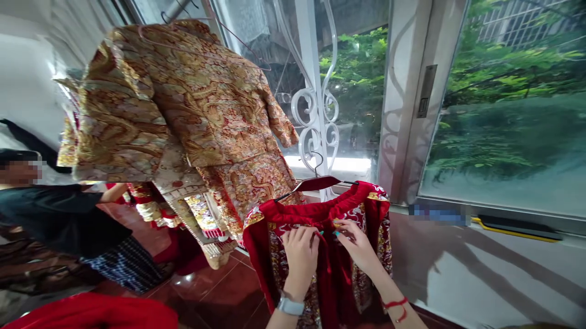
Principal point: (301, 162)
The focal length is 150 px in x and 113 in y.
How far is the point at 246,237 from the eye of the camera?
1.168 feet

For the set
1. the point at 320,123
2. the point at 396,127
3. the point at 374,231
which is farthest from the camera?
the point at 396,127

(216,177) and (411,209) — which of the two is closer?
(216,177)

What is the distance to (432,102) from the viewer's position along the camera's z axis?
0.45m

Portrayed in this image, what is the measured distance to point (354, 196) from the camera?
1.304 ft

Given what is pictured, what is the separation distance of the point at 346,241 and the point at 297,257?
113mm

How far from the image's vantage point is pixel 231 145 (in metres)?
0.47

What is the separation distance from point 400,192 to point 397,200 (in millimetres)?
68

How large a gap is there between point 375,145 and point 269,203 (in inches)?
20.78

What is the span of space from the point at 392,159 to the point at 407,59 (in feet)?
1.38

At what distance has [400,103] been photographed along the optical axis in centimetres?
48.9

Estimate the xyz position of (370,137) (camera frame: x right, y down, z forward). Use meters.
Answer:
(0.293, -0.142, 0.621)

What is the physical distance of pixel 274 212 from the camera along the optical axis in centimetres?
35.5

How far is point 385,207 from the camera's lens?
1.374ft

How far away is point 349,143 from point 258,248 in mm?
594

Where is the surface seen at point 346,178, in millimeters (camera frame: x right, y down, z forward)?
(225, 103, 720)

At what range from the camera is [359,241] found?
0.31 meters

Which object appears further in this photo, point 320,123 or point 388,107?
point 388,107

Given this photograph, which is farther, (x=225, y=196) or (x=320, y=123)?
(x=225, y=196)

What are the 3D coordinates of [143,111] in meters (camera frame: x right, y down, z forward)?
(-0.353, -0.152, 0.328)

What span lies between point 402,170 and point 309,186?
46.5 centimetres

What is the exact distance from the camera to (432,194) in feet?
2.01

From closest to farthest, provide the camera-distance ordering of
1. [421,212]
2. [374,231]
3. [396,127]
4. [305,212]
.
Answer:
[305,212], [374,231], [396,127], [421,212]
